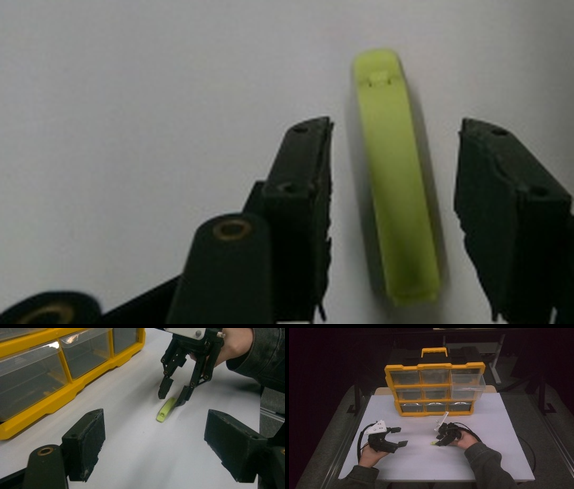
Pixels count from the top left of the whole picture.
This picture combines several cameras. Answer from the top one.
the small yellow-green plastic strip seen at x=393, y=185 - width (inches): 0.5
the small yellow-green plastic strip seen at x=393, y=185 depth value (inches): 4.6
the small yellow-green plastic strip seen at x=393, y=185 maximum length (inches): 2.6
